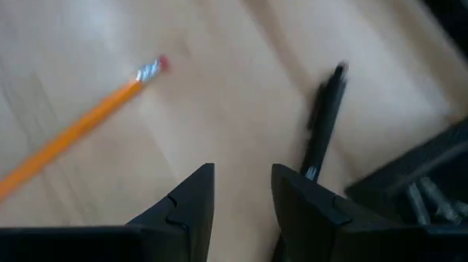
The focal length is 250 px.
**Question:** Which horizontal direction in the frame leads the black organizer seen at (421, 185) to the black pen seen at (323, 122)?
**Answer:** left

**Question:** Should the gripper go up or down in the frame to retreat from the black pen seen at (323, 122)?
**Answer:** down

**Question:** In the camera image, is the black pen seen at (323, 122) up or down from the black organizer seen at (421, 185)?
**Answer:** up

